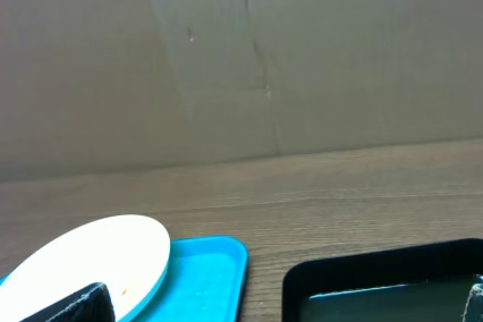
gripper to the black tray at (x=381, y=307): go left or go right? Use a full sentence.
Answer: Measured against the claw, the black tray at (x=381, y=307) lies right.
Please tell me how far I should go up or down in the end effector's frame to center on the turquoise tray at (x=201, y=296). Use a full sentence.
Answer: The up/down offset of the turquoise tray at (x=201, y=296) from the tool axis, in the gripper's own frame, is 198 mm down.
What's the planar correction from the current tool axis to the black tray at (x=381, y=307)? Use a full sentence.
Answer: In the end effector's frame, pointing the fingers straight at the black tray at (x=381, y=307) calls for a shift of 79 mm right and 165 mm down.
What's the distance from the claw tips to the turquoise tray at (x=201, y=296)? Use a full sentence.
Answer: The distance from the fingertips to the turquoise tray at (x=201, y=296) is 301 mm.
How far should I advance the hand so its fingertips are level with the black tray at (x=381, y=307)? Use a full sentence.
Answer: Along the gripper's pointing direction, the black tray at (x=381, y=307) lies ahead of the fingertips by 163 mm.
